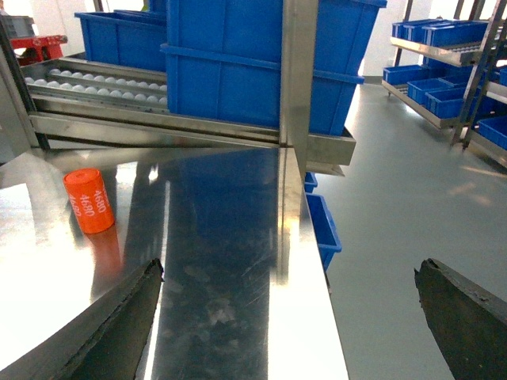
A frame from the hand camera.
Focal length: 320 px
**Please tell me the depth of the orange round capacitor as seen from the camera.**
About 41.7 cm.

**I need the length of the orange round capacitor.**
About 9.2 cm.

